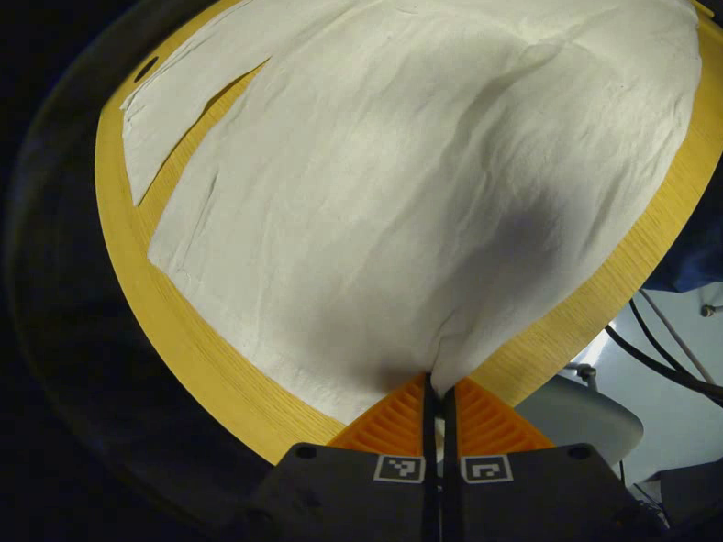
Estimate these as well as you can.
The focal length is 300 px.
Tell me the distance from the camera to the grey seat near column 587, row 416. Answer: 277 mm
Please tell me the depth of the spot at column 448, row 290 as seen from the camera. Answer: 125 mm
ok so the spot at column 485, row 454 and the spot at column 368, row 122, which one is further away from the camera in this shot Answer: the spot at column 368, row 122
Now determine: the spot at column 522, row 447 or the spot at column 373, row 304, which is farther from the camera? Answer: the spot at column 373, row 304
What is the depth value of the spot at column 258, row 295? Answer: 151 mm
How far would I have to move to get from the grey seat near column 587, row 416 to the spot at column 368, row 122 in a straight line? Answer: 472 mm
distance from the spot at column 258, row 295 to the spot at column 419, row 261? Answer: 87 mm
What is the distance between the spot at column 522, row 447 and the spot at column 448, row 290, measured point to point? Answer: 81 mm
